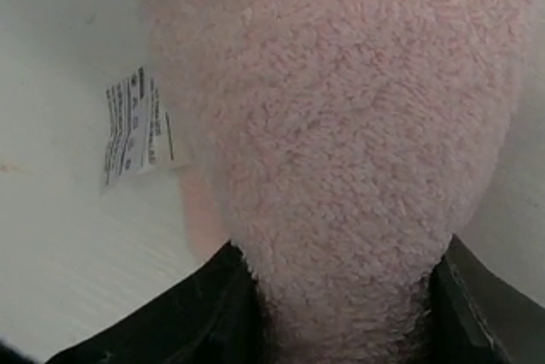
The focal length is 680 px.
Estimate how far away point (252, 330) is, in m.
0.107
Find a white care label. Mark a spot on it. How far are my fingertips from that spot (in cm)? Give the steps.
Where the fingertips would meet: pixel (349, 232), depth ~ 14.9 cm
White care label: pixel (144, 144), depth ~ 17.9 cm
Ahead = object depth - fingertip depth = 17.9 - 14.9 = 3.0 cm
Right of the fingertips ~ -5.4 cm
Down from the fingertips ~ -2.0 cm
Total distance = sqrt(ahead**2 + right**2 + down**2) = sqrt(3.0**2 + (-5.4)**2 + (-2.0)**2) = 6.5 cm
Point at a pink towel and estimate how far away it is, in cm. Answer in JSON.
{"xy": [338, 19], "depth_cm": 10.4}
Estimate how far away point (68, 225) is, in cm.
19.5
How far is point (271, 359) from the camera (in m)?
0.113
